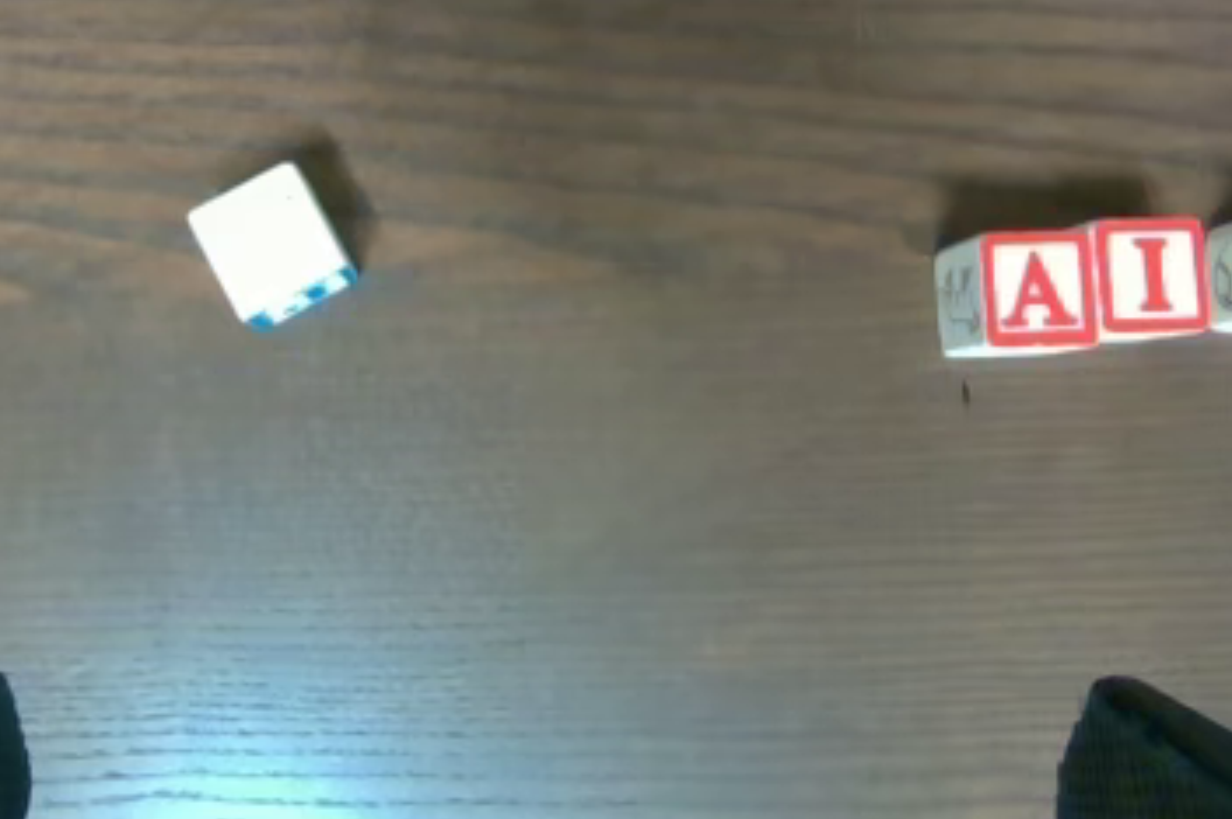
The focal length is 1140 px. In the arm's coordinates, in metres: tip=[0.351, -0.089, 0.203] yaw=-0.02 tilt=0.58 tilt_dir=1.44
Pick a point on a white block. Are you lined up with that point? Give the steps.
White block: pixel (1020, 309)
Spot straight below the gripper: (475, 550)
Gap right in the image: about 0.136 m
Gap up in the image: about 0.063 m
Image right, in the arm's axes = (cos(yaw), sin(yaw)) = (cos(-0.02), sin(-0.02)) = (1.000, -0.020)
Image up, in the arm's axes = (-sin(yaw), cos(yaw)) = (0.020, 1.000)
Move = gap right * image right + gap up * image up = 0.136 * (1.000, -0.020) + 0.063 * (0.020, 1.000) = (0.137, 0.060) m
Target = tip + move = (0.351, -0.089) + (0.137, 0.060) = (0.488, -0.029) m
Distance to move = sqrt(0.137^2 + 0.060^2) = 0.150 m
Lined up (within 0.02 m)? 0.150 >= 0.02, so no
